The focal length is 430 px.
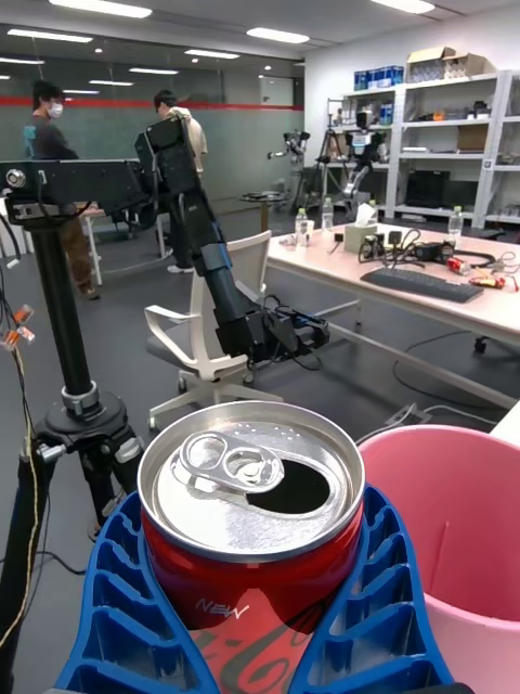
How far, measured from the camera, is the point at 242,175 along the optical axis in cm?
736.6

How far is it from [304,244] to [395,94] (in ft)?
18.30

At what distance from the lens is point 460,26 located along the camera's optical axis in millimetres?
5823

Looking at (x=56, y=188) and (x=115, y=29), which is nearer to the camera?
(x=56, y=188)

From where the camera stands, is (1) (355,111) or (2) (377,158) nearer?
(2) (377,158)

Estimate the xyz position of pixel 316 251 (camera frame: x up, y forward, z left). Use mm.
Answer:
(506, 2203, -306)

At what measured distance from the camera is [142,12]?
17.459 feet

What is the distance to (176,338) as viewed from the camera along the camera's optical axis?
1.96m

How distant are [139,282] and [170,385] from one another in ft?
7.45

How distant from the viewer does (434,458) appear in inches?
13.74

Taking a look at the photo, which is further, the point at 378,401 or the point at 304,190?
the point at 304,190

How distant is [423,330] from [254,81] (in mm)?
6010

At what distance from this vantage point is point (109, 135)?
6.25m

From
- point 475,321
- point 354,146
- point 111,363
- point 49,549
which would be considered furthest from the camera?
point 354,146

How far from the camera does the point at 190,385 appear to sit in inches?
94.08

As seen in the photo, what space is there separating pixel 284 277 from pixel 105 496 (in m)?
3.88

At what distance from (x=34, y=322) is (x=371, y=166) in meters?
4.23

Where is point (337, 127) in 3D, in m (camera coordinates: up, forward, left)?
(3.744, 7.159, -1.348)

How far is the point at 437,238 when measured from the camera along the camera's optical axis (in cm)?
217.4

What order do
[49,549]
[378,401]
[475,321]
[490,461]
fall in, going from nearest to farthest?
[490,461] < [475,321] < [49,549] < [378,401]

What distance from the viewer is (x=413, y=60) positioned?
20.080 ft

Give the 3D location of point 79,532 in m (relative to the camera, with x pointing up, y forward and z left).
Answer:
(-0.691, 1.585, 0.668)

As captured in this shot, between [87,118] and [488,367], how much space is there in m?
6.22
